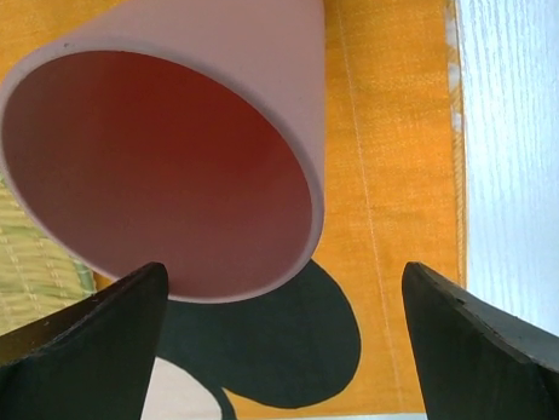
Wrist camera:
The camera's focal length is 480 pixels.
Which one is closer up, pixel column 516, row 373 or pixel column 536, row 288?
Pixel column 516, row 373 is closer.
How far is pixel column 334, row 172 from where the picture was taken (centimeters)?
Around 25.2 cm.
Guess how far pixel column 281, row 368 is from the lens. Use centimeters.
Depth: 33.2 cm.
